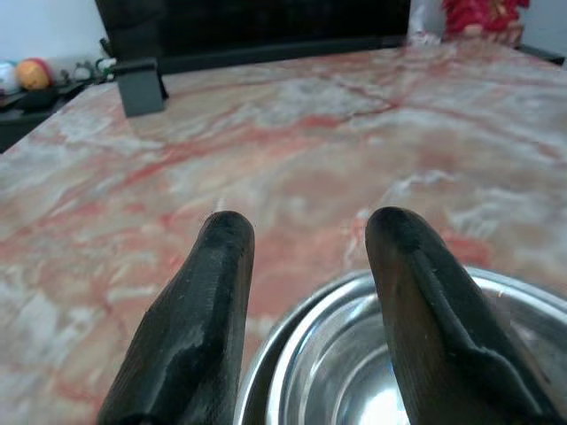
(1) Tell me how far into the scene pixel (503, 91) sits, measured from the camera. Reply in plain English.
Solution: Roughly 52.3 cm from the viewpoint.
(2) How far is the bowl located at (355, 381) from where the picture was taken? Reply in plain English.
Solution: That's 18.2 cm.
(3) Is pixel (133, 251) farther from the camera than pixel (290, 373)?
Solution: Yes
